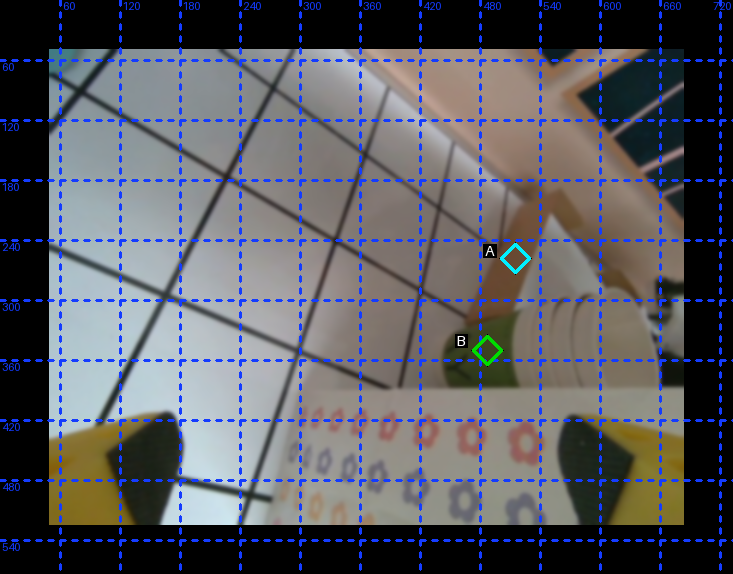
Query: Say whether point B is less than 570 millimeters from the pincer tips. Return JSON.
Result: {"value": true}
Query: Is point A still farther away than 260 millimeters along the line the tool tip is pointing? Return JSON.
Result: {"value": true}
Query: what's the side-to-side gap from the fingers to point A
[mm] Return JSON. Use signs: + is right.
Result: {"right_mm": 160}
